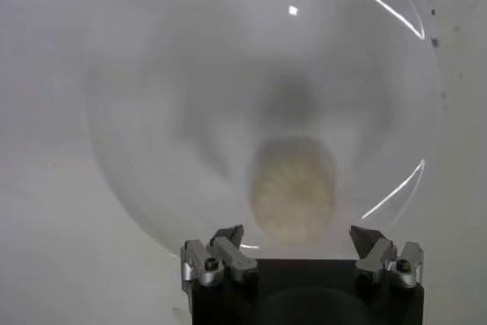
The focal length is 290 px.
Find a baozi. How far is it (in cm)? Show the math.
Pixel: (293, 197)
Opposite edges: (293, 151), (293, 243)
Size in pixels = 243 - 151 = 92 px
True size ≈ 9.4 cm
Distance = focal length · true size / size in pixels = 290 · 9.4 / 92 = 29.6 cm
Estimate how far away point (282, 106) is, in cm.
28.3
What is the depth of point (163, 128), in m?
0.266
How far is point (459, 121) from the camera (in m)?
0.315
